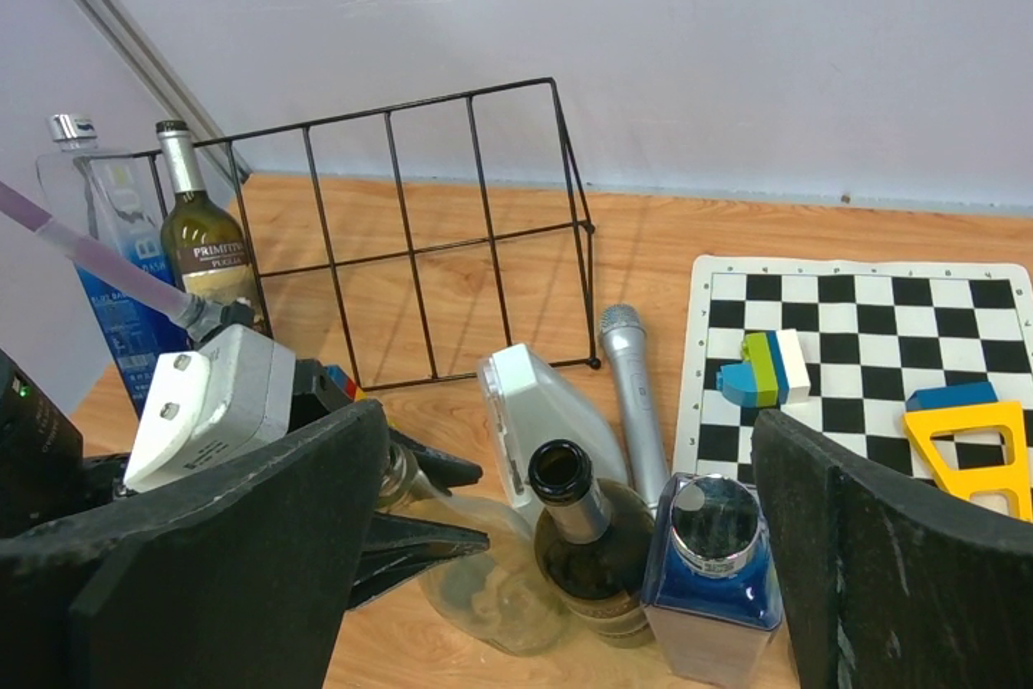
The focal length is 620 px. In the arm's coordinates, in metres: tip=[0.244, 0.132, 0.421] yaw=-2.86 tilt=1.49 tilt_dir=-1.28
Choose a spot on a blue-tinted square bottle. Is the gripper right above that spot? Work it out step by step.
Blue-tinted square bottle: pixel (712, 603)
Where the gripper would land: (634, 579)
Offset right in the picture ≈ 0.033 m
Offset up in the picture ≈ -0.016 m
Picture right, in the arm's axes = (cos(yaw), sin(yaw)) = (cos(-2.86), sin(-2.86)) = (-0.961, -0.278)
Picture up, in the arm's axes = (-sin(yaw), cos(yaw)) = (0.278, -0.961)
Move = offset right × picture right + offset up × picture up = 0.033 × (-0.961, -0.278) + (-0.016) × (0.278, -0.961) = (-0.036, 0.006) m
Goal = tip + move = (0.244, 0.132) + (-0.036, 0.006) = (0.208, 0.138) m
Length of the move = √((-0.036)² + 0.006²) = 0.036 m
Lined up (within 0.02 m)? 0.036 ≥ 0.02, so no
